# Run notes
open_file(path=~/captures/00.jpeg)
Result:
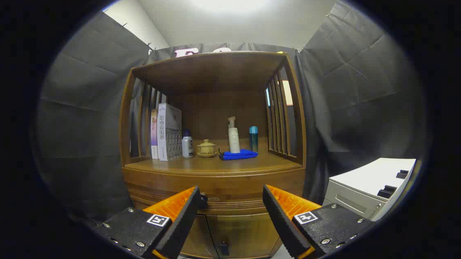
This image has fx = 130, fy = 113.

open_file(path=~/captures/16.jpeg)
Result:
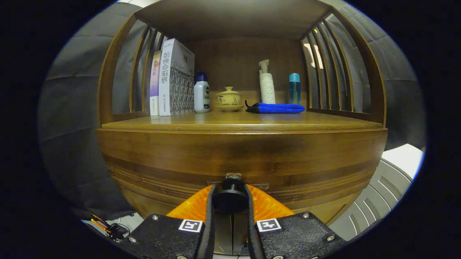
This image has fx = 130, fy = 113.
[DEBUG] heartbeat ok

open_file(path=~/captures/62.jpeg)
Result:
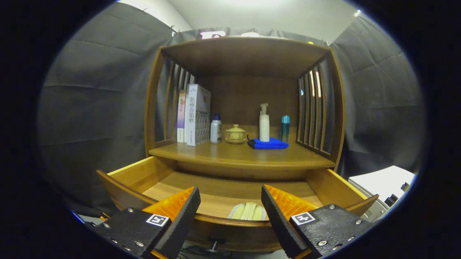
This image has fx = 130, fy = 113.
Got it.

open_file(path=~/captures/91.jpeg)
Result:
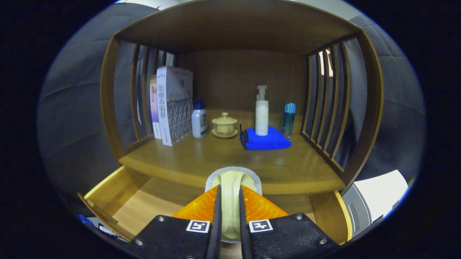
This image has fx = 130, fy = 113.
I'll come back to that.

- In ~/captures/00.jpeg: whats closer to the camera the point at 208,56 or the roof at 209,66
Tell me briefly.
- The point at 208,56, I think.
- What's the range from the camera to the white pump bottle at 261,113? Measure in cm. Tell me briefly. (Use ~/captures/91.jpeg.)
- Close to 41.9 centimetres.
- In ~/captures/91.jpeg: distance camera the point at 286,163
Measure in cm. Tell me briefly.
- Estimated at 28.5 centimetres.
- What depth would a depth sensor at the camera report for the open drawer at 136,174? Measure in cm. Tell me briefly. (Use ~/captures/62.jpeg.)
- 25.8 centimetres or so.
